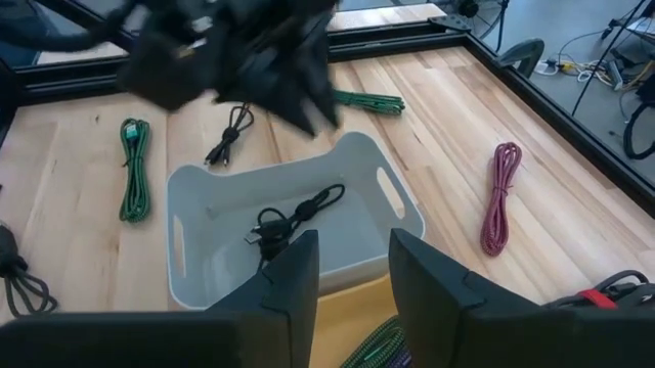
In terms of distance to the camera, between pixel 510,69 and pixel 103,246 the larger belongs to pixel 510,69.
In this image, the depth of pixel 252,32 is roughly 19.3 cm.
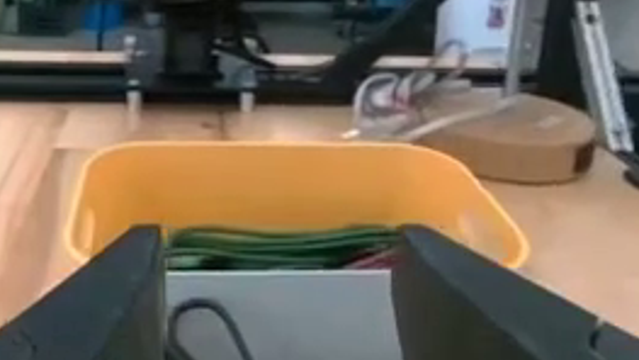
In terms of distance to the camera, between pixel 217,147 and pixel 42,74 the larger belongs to pixel 42,74.
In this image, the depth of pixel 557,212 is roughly 60.2 cm.
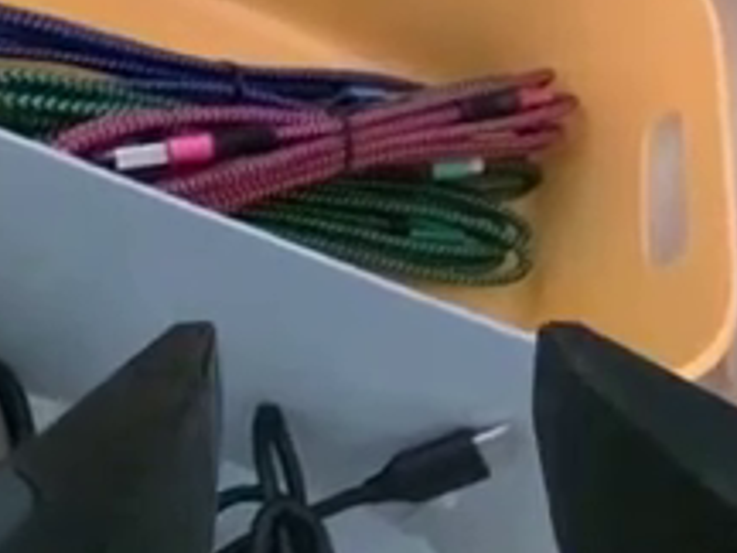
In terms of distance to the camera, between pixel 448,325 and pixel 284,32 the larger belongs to pixel 284,32.
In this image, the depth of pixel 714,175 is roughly 26.2 cm.
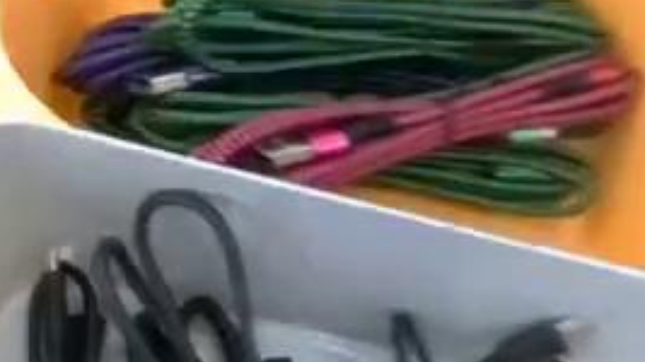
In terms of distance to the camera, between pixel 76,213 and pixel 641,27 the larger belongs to pixel 641,27.
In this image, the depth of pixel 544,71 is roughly 26.8 cm.
